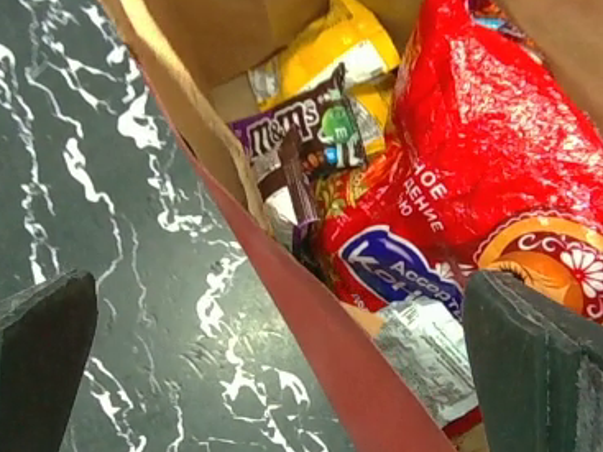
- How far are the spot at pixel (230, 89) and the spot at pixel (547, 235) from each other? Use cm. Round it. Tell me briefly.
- Close to 27 cm.
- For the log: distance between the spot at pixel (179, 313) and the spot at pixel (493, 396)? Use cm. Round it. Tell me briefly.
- 34 cm
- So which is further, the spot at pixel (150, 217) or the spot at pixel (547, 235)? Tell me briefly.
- The spot at pixel (150, 217) is deeper.
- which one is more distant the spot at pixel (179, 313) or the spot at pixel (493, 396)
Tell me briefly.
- Probably the spot at pixel (179, 313).
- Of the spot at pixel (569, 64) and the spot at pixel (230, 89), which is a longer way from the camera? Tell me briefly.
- The spot at pixel (230, 89), I'd say.
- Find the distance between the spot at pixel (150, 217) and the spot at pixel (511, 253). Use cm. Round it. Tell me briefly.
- About 27 cm.
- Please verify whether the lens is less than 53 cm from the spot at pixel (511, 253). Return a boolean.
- true
